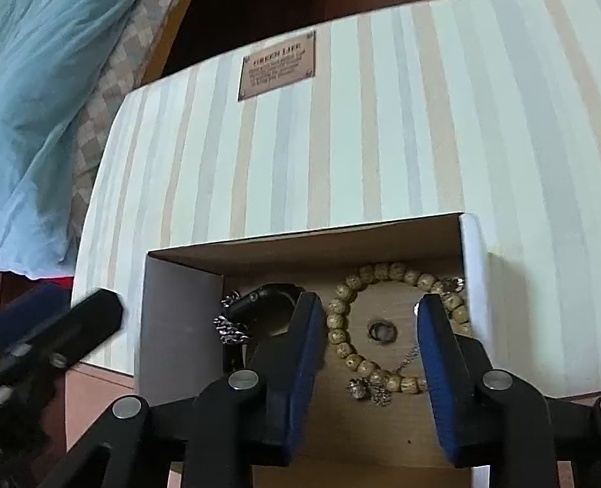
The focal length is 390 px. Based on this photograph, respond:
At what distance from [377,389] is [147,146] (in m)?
0.312

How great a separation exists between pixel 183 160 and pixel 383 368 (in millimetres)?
239

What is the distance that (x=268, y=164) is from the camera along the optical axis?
0.911 ft

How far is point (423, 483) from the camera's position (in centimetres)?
15.4

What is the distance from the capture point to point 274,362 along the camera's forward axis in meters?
0.088

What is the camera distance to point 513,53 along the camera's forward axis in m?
0.200

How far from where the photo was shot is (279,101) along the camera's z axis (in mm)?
288

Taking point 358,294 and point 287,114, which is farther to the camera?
point 287,114

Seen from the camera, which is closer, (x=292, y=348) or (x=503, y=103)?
(x=292, y=348)

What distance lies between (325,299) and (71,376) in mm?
324

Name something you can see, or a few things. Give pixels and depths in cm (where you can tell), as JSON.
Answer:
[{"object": "wooden bead bracelet", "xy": [343, 345]}, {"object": "blue quilt", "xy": [72, 27], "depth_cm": 41.4}, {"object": "small silver pendant", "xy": [358, 388], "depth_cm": 20.2}, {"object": "ring", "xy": [381, 332]}]

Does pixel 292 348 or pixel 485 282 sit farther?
pixel 485 282

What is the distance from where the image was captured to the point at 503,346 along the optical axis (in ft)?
0.569

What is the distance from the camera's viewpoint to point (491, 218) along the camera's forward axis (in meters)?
0.190

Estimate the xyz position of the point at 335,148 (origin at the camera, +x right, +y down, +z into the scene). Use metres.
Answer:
(0.022, -0.062, 0.251)

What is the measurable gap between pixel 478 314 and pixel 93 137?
53.6cm

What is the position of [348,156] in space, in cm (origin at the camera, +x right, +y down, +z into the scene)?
(3.0, -5.6, 24.5)

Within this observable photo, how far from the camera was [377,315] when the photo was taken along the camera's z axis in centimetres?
21.0
